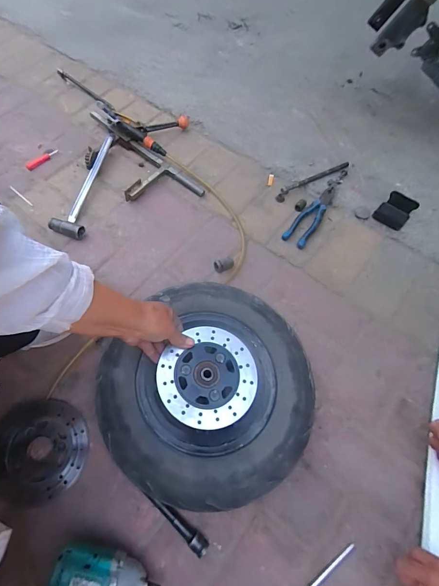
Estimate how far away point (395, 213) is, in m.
0.701
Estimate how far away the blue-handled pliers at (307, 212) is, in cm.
72.4
